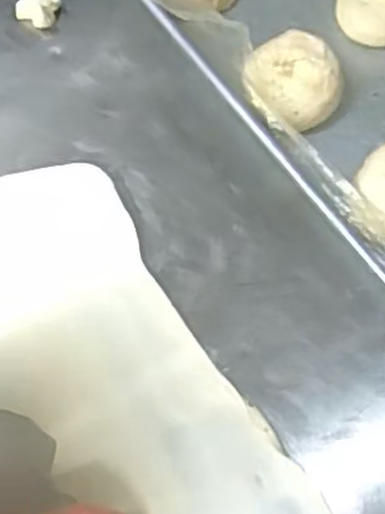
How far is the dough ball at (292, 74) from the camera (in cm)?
54.6
